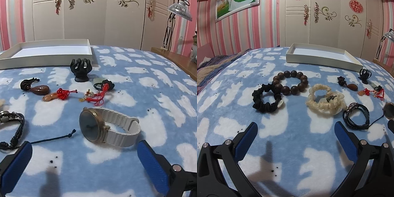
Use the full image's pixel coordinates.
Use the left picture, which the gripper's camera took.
How far into the scene is the white-strap watch seen at [108, 127], counting from the camera?
Answer:
5.5 inches.
Is the black hand-shaped stand seen at [81, 69] small enough across to fit a 2.9 inches opening?
Answer:
Yes.
Report the depth value at the white wardrobe seen at [84, 10].
Answer:
37.7 inches.
please estimate depth for the empty white tray seen at [42, 59]
Answer:
13.0 inches.
